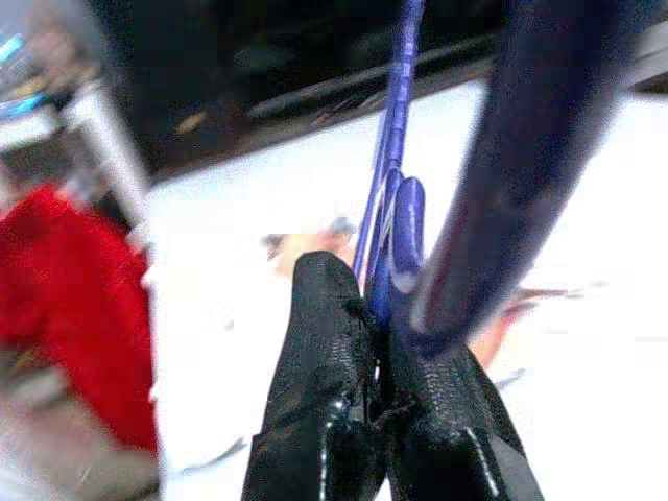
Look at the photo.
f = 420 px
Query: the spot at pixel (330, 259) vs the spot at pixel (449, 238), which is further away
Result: The spot at pixel (330, 259)
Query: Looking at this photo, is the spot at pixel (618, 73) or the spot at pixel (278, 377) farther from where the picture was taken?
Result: The spot at pixel (278, 377)
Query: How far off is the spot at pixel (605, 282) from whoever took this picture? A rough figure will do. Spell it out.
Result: Twenty-seven centimetres
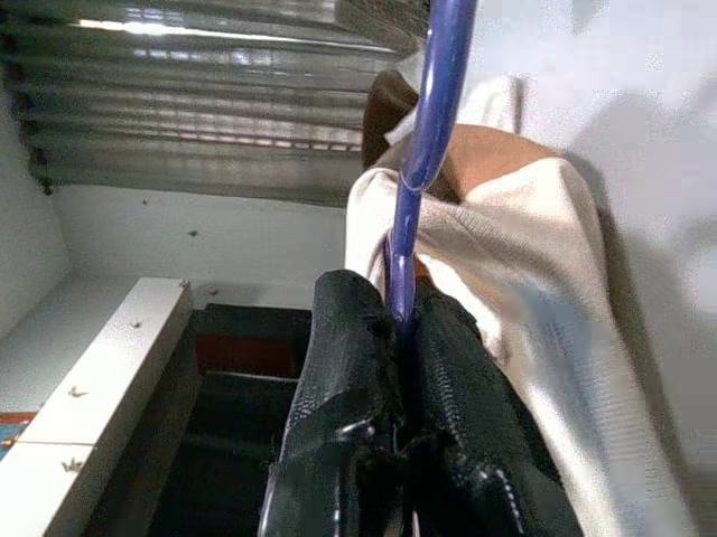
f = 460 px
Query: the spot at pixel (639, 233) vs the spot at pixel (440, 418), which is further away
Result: The spot at pixel (639, 233)
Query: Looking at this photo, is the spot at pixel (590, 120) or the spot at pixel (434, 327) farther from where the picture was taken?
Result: The spot at pixel (590, 120)
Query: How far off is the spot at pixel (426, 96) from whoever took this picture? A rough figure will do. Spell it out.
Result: Seven centimetres
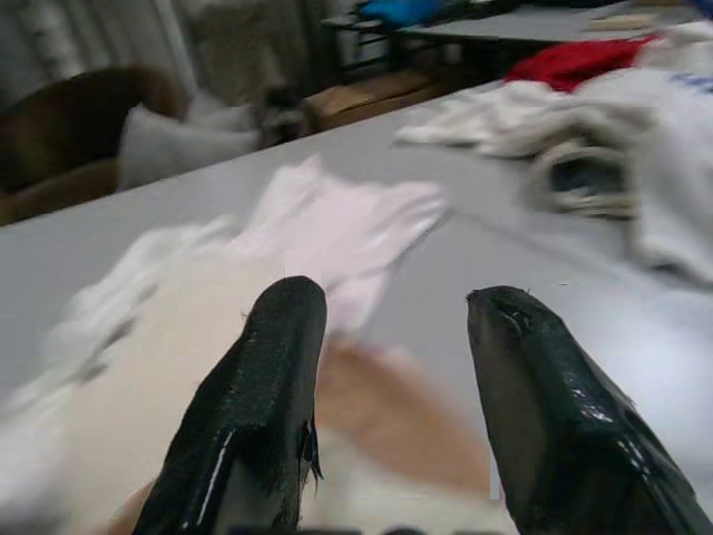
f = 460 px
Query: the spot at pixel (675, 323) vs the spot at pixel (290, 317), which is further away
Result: The spot at pixel (675, 323)
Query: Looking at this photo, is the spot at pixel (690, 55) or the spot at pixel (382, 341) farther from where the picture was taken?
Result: The spot at pixel (690, 55)
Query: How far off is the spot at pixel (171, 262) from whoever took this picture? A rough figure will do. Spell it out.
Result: Forty centimetres
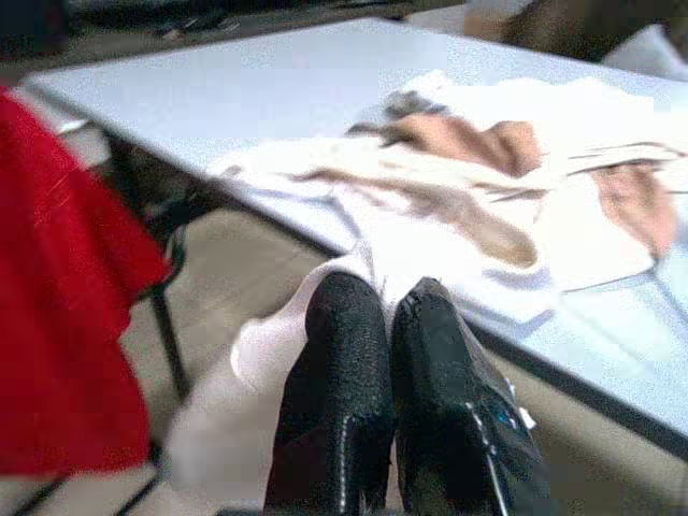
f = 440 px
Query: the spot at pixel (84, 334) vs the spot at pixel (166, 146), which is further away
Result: The spot at pixel (84, 334)
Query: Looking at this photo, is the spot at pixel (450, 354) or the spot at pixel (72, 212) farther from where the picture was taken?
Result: The spot at pixel (72, 212)
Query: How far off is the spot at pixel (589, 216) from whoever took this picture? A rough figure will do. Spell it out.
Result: Thirty-three centimetres
